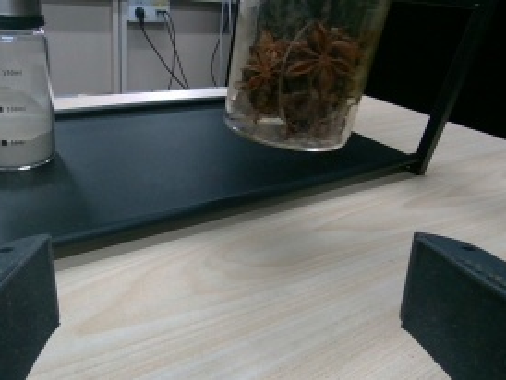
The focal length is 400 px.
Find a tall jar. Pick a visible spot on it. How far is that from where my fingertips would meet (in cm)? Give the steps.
Where the fingertips would meet: at (231, 248), depth ≈ 11.4 cm
Tall jar: at (305, 45), depth ≈ 17.1 cm
Ahead = object depth - fingertip depth = 17.1 - 11.4 = 5.7 cm
Right of the fingertips ≈ 3.7 cm
Down from the fingertips ≈ -8.3 cm
Straight-line distance = sqrt(ahead^2 + right^2 + down^2) = sqrt(5.7^2 + 3.7^2 + (-8.3)^2) = 10.7 cm
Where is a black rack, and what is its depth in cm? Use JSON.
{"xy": [152, 170], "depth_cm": 28.9}
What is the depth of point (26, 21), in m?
0.229
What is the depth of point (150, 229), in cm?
22.6
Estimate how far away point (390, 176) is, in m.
0.338
